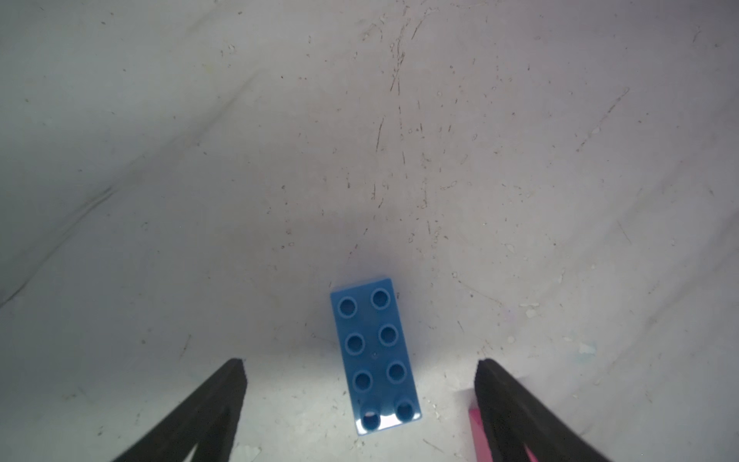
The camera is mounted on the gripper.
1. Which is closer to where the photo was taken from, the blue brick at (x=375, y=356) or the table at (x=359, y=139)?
blue brick
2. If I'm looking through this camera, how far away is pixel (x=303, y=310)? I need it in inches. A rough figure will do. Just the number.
6
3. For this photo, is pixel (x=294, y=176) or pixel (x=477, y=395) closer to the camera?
pixel (x=477, y=395)
